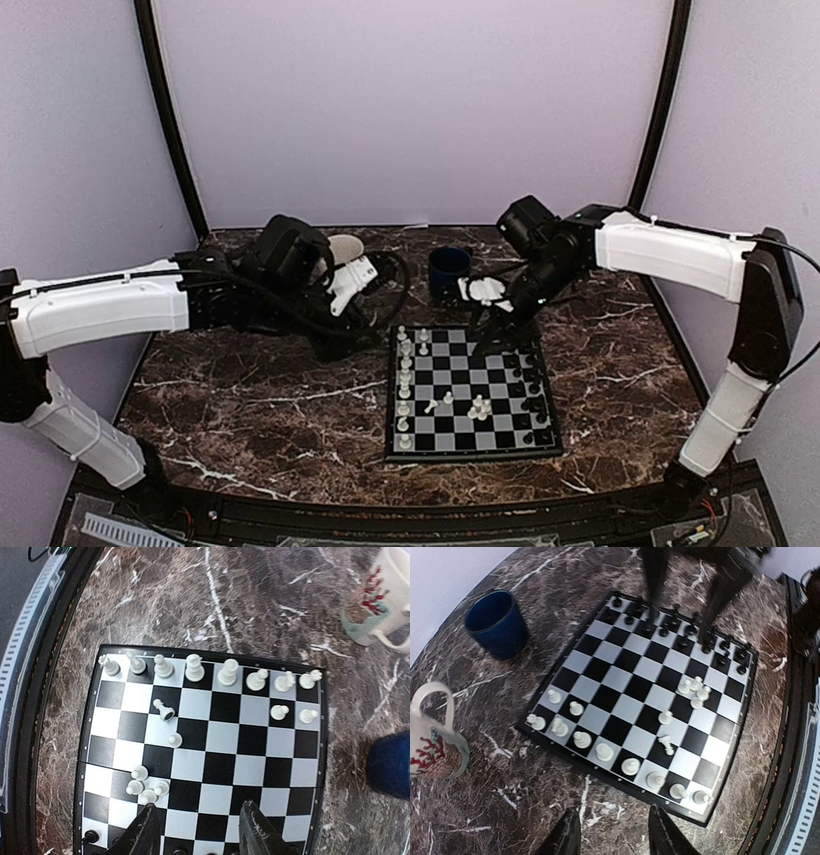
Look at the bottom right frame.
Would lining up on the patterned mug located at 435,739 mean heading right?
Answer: nope
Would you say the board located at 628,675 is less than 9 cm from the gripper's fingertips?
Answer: nope
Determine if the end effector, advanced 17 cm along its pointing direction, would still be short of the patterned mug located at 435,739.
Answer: nope
